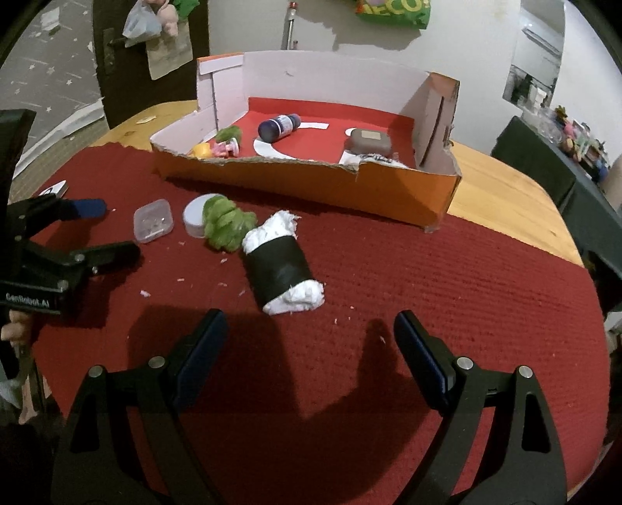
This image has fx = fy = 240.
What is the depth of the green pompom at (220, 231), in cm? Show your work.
Physical span ≈ 3.2 cm
Opposite edges: (212, 248), (236, 204)
Apparent span = √((236 − 212)² + (248 − 204)²) = 50 px
Distance from the camera = focal length × physical span ÷ apparent span = 240 × 3.2 ÷ 50 = 15.4 cm
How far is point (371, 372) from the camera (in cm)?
10.8
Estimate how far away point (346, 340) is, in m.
0.119
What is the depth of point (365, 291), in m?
0.138
